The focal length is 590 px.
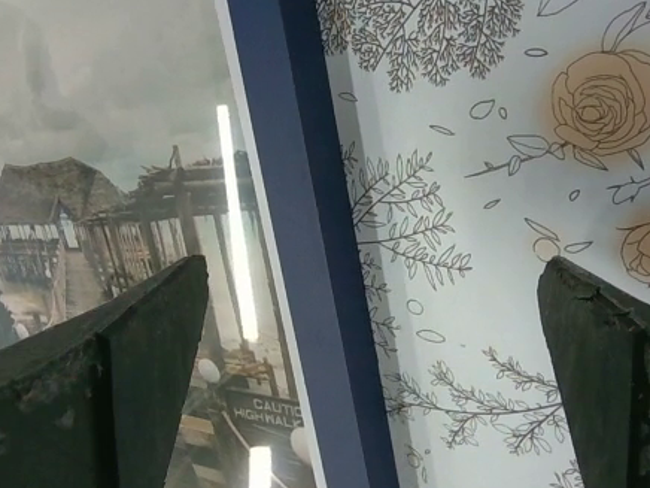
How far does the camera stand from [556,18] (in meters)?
0.139

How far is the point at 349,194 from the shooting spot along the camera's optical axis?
0.206m

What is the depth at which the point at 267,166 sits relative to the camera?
8.01 inches

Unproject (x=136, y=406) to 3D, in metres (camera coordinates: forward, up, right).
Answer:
(0.111, -0.029, -0.034)

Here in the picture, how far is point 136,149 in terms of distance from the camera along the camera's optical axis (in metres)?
0.249

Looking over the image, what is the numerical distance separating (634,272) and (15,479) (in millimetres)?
140

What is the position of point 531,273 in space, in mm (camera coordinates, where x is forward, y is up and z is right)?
(168, -9, 61)

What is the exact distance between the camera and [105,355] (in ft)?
0.324

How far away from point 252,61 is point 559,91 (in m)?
0.100

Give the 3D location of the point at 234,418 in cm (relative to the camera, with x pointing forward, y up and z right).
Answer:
(27.4, -7.8, -4.0)

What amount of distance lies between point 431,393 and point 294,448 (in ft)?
0.249

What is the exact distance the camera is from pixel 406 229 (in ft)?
0.637

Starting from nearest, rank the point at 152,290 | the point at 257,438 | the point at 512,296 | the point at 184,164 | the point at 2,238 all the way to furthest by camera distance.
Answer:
the point at 152,290 → the point at 512,296 → the point at 184,164 → the point at 257,438 → the point at 2,238

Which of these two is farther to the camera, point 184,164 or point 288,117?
point 184,164

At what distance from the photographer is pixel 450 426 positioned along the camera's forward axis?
210 millimetres

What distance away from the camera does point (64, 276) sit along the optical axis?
311 mm

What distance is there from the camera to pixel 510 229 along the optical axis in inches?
6.61

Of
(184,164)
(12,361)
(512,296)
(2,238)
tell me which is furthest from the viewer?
(2,238)

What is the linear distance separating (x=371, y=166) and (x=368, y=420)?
96mm

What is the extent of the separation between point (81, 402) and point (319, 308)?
0.123m

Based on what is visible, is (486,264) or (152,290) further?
(486,264)

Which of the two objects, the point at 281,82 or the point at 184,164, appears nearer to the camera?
the point at 281,82

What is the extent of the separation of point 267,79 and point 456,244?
0.081m
